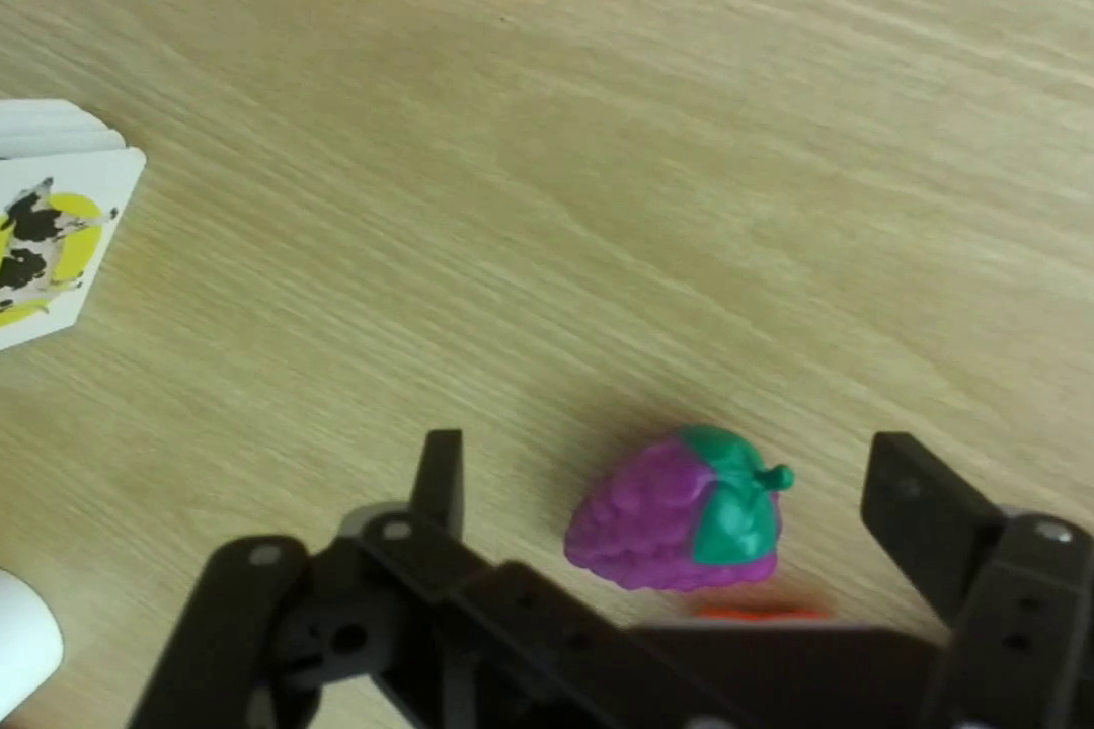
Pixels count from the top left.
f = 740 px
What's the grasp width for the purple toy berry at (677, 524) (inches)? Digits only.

2.2

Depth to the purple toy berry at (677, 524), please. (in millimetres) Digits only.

204

